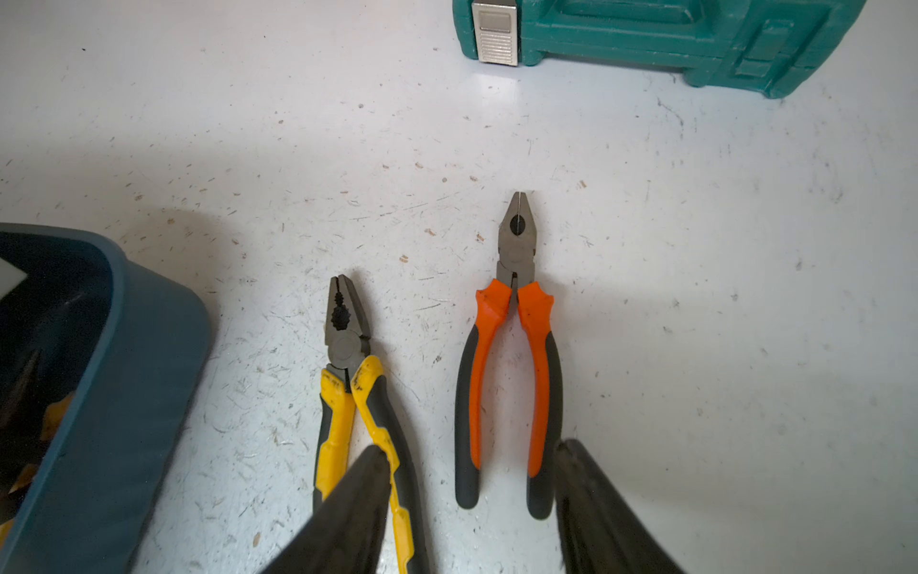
how to center the jaws on the green tool case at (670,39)? left or right, up or down, how much
Roughly is fine. Right 0.12 m, up 0.13 m
Teleop check — nudging the hand 0.3 m forward, would it still be short of the green tool case? No
